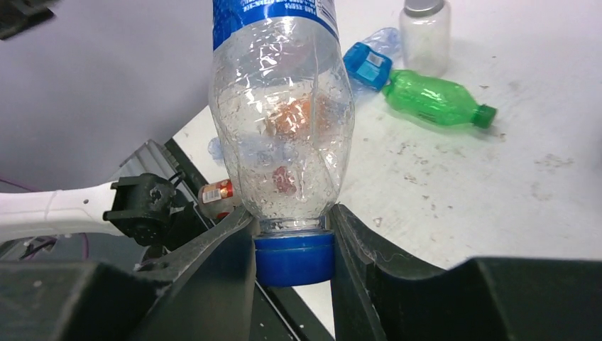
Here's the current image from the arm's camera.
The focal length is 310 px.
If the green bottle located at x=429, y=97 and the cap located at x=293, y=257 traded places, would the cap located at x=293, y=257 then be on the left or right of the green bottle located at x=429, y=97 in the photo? right
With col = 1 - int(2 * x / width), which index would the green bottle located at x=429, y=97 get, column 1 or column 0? column 0
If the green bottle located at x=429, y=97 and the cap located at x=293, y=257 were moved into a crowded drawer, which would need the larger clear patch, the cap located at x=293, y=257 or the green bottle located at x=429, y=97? the green bottle
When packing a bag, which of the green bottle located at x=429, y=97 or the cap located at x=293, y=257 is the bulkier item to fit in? the green bottle
